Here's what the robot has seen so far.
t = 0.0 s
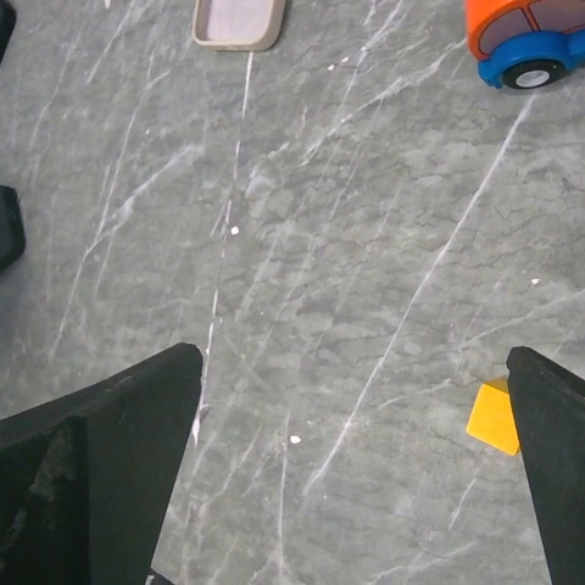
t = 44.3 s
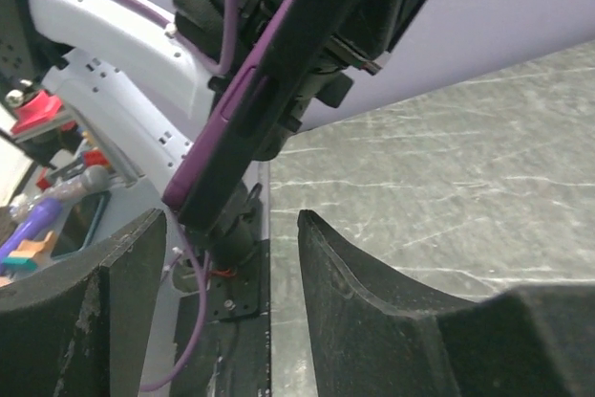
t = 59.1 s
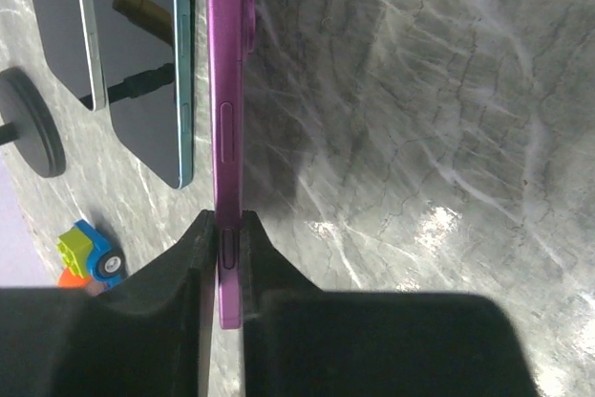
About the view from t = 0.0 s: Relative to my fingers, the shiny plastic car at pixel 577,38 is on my right.
